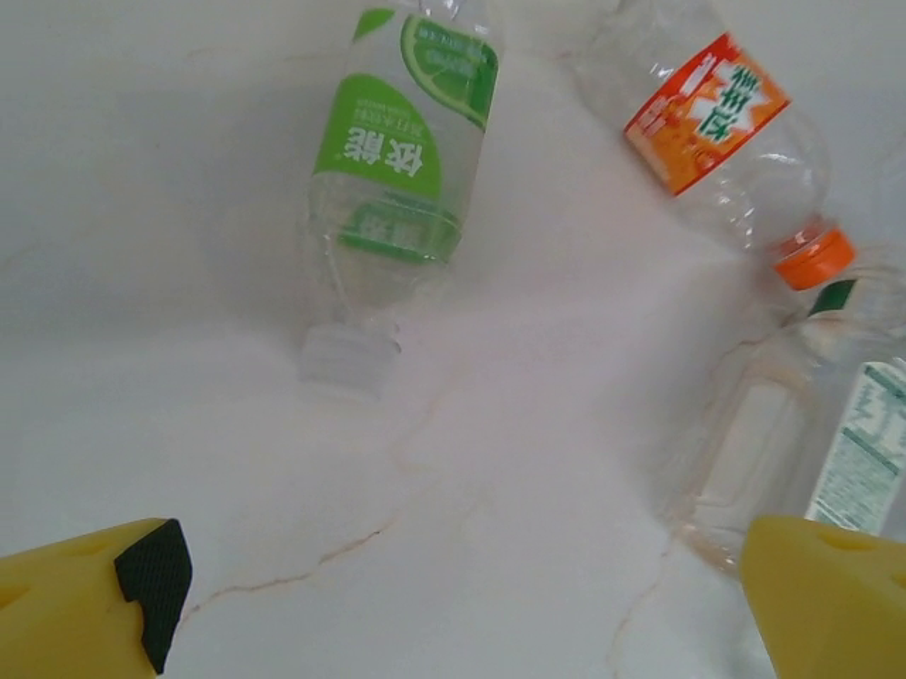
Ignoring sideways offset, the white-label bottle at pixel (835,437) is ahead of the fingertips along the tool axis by 9.2 centimetres.
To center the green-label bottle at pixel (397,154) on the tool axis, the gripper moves 2.1 centimetres to the left and 4.7 centimetres up.
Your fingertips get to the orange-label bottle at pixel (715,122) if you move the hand 10.4 centimetres to the right, 5.4 centimetres up and 17.4 centimetres forward.
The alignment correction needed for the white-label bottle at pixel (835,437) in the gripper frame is 13.3 centimetres to the right and 4.4 centimetres down.
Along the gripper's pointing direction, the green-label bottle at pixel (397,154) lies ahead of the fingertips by 12.3 centimetres.
